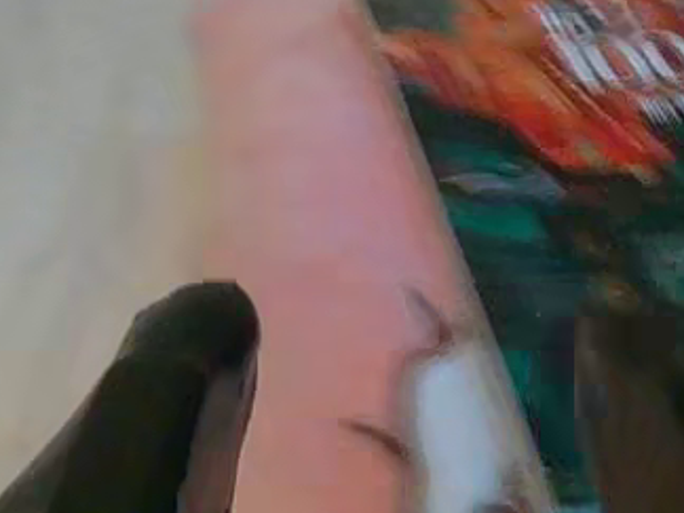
Prompt: In the actual world, the point at [473, 119] is how far from the book at [655, 186] in centimeters?
Response: 5.3 cm

Prompt: dist the point at [387, 463] to the point at [393, 326] in centimeters?
Response: 3.4 cm

Prompt: Find the distance between the book at [655, 186] and the camera. I need it in centimeters.
Response: 22.2 cm

